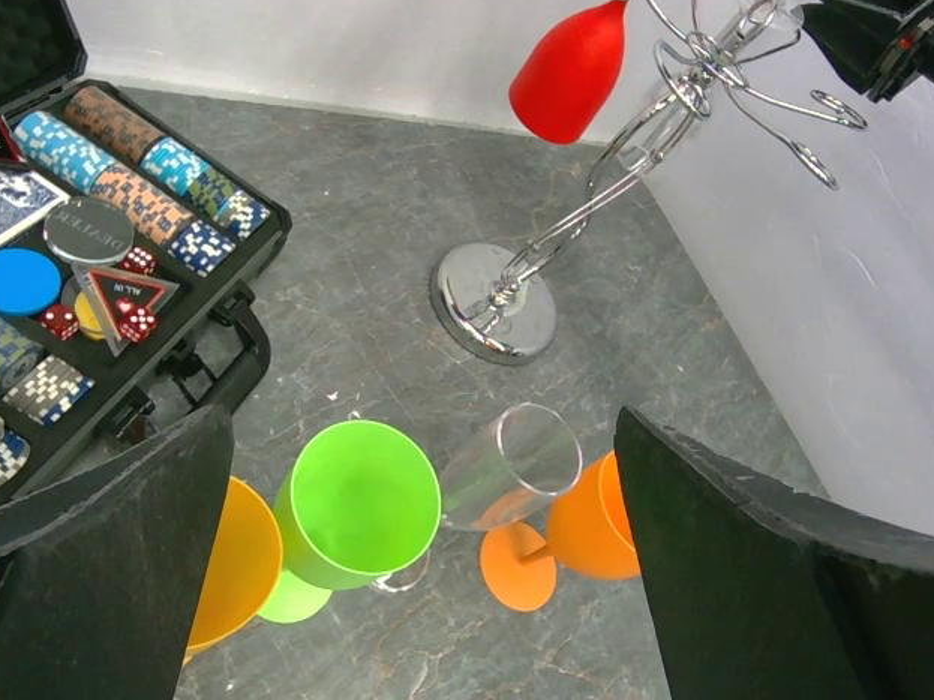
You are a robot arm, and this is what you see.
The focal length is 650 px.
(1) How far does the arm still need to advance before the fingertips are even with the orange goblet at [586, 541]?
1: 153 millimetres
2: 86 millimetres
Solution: 2
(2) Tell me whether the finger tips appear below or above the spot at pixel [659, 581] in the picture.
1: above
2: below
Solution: 1
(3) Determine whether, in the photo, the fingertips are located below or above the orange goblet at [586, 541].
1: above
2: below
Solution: 1
